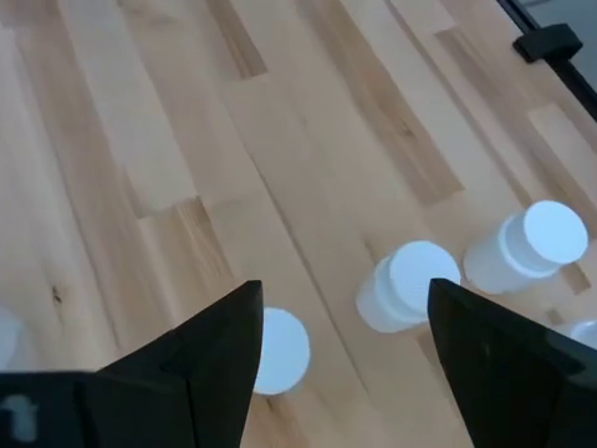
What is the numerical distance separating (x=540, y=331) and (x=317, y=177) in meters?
0.226

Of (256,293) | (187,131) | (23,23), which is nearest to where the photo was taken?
(256,293)

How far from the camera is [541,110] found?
0.325 metres

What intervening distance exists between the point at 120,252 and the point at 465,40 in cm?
32.8

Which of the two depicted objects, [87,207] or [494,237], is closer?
[494,237]

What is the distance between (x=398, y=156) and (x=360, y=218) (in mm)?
60

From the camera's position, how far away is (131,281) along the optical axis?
0.255 metres

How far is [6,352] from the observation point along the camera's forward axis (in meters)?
0.227

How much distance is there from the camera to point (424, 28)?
350 mm

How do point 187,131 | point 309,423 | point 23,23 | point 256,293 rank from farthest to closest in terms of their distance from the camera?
point 23,23 > point 187,131 > point 309,423 > point 256,293

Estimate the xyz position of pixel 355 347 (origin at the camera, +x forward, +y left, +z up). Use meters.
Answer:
(0.247, -0.035, -0.077)

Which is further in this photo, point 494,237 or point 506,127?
point 506,127

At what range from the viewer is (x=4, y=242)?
25.9cm

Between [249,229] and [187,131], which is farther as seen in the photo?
[187,131]

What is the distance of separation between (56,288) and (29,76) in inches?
6.58

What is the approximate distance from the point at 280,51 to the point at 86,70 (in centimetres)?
14.9

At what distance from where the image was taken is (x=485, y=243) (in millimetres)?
243

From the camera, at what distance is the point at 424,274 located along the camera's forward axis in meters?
0.194

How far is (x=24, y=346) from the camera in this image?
237mm

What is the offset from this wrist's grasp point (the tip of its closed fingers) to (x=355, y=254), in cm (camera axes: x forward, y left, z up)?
(16.1, -2.4, 0.0)

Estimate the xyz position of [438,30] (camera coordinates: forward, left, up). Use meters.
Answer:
(0.349, -0.123, 0.170)

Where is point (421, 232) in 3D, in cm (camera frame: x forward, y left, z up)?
(27.9, -8.6, -0.6)

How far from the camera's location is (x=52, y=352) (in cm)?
23.7

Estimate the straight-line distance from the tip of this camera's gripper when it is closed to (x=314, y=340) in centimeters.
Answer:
14.8

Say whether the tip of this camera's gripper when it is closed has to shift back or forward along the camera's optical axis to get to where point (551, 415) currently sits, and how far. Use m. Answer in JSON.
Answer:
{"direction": "back", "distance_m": 0.051}

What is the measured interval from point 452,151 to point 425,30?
12.2 centimetres

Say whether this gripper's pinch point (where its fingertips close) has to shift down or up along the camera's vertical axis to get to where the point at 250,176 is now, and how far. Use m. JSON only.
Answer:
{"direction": "up", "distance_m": 0.054}
